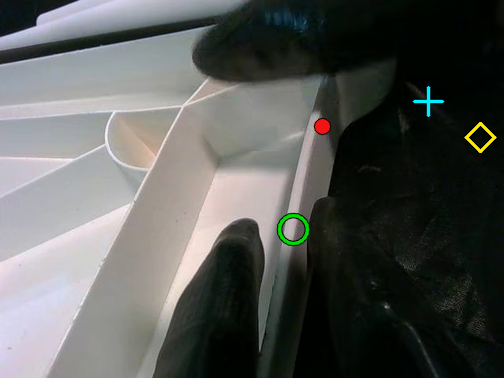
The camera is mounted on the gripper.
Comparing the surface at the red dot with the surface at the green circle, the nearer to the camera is the surface at the green circle.
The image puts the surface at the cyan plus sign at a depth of 5.0 inches.
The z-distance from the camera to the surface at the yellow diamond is 4.4 inches.
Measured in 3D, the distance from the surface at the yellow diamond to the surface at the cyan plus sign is 1.0 inches.
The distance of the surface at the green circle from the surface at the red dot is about 1.8 inches.
